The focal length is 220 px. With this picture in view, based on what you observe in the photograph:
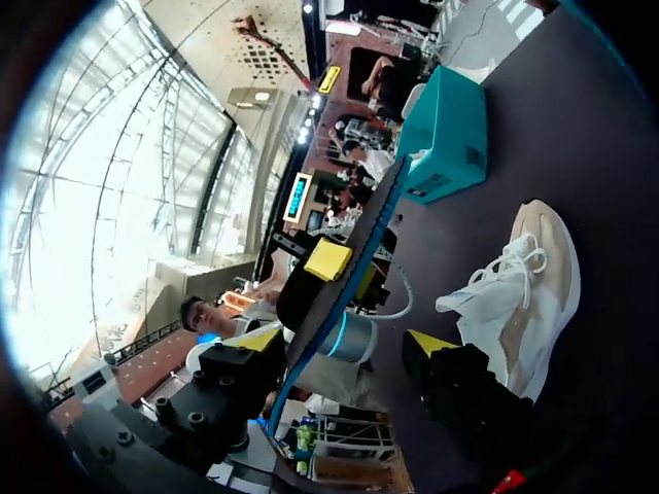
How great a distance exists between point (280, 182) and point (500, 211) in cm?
757.6

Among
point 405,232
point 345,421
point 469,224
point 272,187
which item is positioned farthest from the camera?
point 272,187

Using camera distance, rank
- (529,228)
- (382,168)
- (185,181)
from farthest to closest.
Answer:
1. (185,181)
2. (382,168)
3. (529,228)

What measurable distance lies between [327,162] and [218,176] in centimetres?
374.0

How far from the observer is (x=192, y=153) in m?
4.641

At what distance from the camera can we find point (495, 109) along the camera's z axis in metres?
0.327

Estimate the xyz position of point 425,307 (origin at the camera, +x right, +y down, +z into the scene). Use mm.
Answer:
(214, 142, 532)

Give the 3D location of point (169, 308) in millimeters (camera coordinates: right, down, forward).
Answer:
(-4560, 1433, 4140)

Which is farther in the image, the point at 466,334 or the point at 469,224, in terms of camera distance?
the point at 469,224

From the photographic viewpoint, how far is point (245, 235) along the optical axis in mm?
6920

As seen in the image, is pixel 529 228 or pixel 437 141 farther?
pixel 437 141

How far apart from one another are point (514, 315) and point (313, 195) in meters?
7.495

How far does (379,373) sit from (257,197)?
23.586 feet

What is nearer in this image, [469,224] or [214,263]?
[469,224]

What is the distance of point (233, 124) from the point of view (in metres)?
5.750

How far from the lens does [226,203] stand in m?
6.292

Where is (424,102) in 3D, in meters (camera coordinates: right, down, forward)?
(0.254, -0.479, 0.531)

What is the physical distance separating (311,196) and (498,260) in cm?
744.8

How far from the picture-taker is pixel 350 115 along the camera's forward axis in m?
5.126

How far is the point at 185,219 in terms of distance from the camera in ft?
16.379

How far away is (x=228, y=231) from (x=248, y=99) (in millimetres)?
4355

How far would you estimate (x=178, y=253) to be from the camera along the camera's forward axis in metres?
4.741

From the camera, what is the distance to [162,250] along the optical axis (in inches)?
159.31
